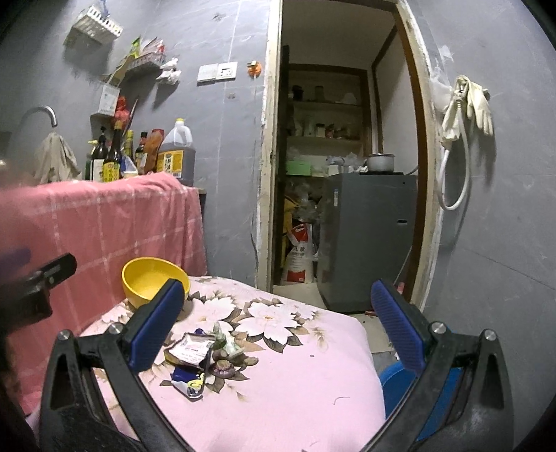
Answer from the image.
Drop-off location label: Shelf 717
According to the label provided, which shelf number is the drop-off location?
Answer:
Shelf 717
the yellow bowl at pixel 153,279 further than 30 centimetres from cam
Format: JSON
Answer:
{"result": true}
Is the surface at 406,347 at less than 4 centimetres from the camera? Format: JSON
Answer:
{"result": false}
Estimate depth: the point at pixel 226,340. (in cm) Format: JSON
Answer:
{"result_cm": 30.2}
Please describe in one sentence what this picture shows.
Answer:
The picture shows a kitchen area with a flower-patterned tablecloth holding a bowl and a small pile of assorted items, bottles on a covered counter to the left, a doorway with a refrigerator beyond it, and dark gripper fingers in the foreground.
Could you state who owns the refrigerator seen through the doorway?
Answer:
The photo does not show who owns the refrigerator, so I cannot tell.
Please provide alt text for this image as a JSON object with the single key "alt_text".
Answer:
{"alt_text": "Dark gripper fingers in front of a table with a floral cover in a grey-walled kitchen, with an open doorway behind."}
